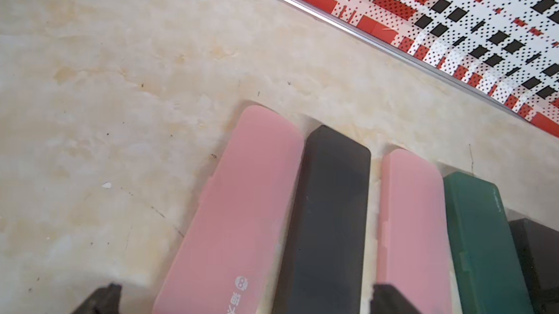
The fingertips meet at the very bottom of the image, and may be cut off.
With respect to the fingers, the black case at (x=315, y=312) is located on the right.
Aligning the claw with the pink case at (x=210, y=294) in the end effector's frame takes 2.4 centimeters to the left and 13.9 centimeters down.
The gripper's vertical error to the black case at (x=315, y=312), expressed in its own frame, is 16.1 centimeters down.
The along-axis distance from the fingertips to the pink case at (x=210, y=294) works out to 10.5 centimeters.
